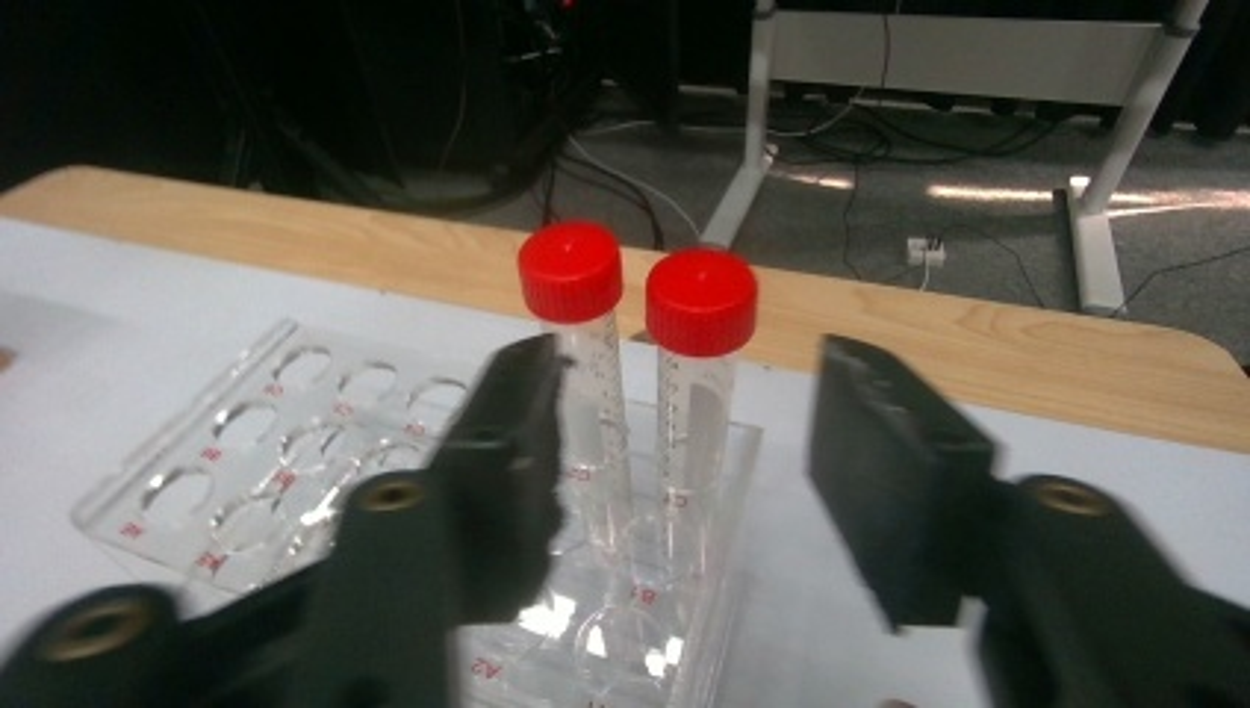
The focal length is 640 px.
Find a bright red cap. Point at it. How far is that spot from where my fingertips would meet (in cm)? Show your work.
Where the fingertips would meet: at (674, 390), depth ~ 11.2 cm
Bright red cap: at (570, 255), depth ~ 12.6 cm
Forward = object depth - fingertip depth = 12.6 - 11.2 = 1.4 cm
Right of the fingertips ~ -1.9 cm
Down from the fingertips ~ -2.6 cm
Straight-line distance = sqrt(forward**2 + right**2 + down**2) = sqrt(1.4**2 + (-1.9)**2 + (-2.6)**2) = 3.5 cm
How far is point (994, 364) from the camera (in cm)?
29.6
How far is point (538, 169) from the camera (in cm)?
174.4
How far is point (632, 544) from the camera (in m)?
0.143
